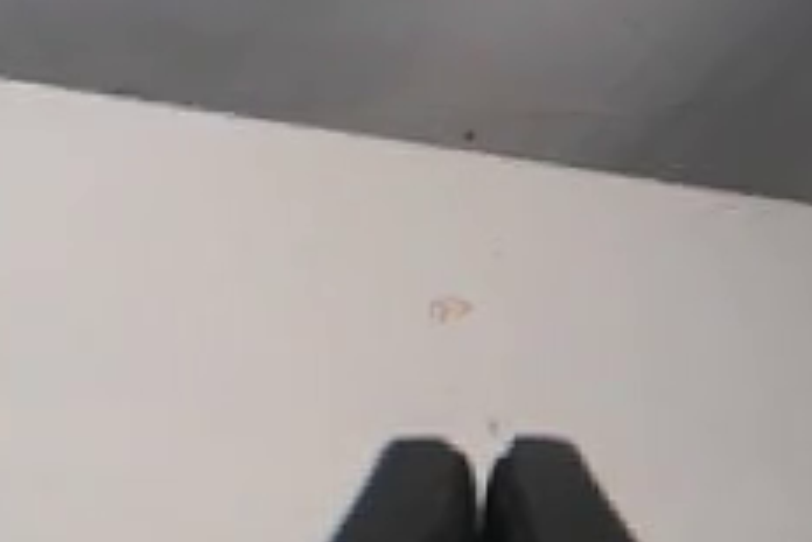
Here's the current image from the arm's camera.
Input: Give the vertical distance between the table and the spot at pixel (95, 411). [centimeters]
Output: 0.0 centimeters
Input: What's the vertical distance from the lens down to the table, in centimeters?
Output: 30.0 centimeters
